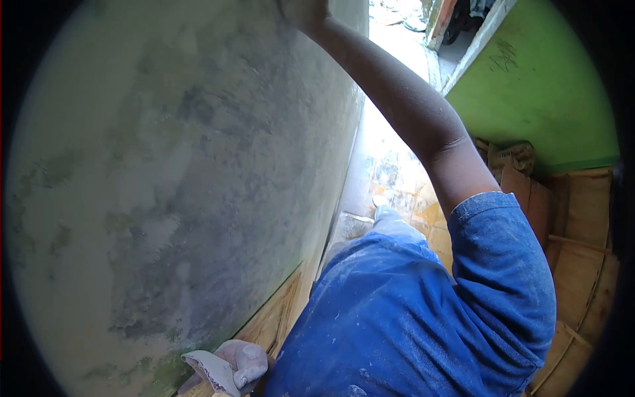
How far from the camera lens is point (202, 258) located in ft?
0.556

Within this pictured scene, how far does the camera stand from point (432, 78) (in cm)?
134.7

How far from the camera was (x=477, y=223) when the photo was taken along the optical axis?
0.145m

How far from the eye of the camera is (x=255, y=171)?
0.235m

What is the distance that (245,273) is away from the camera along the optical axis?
0.276 m

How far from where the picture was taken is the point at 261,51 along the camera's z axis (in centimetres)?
15.6

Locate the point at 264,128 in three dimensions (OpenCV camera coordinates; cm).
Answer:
(-6.1, -9.5, 22.4)

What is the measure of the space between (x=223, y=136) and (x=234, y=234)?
11.5cm

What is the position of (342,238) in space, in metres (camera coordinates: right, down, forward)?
(0.176, 0.200, 1.330)

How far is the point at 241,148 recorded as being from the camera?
0.191 meters

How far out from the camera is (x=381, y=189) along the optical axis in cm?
157.5

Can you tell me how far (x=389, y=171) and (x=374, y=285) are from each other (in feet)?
4.595

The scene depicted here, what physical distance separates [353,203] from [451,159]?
1.414 m

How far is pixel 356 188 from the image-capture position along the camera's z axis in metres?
1.591

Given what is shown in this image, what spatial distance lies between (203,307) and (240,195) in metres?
0.134

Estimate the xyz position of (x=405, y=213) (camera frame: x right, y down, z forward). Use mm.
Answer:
(753, 39, 1584)
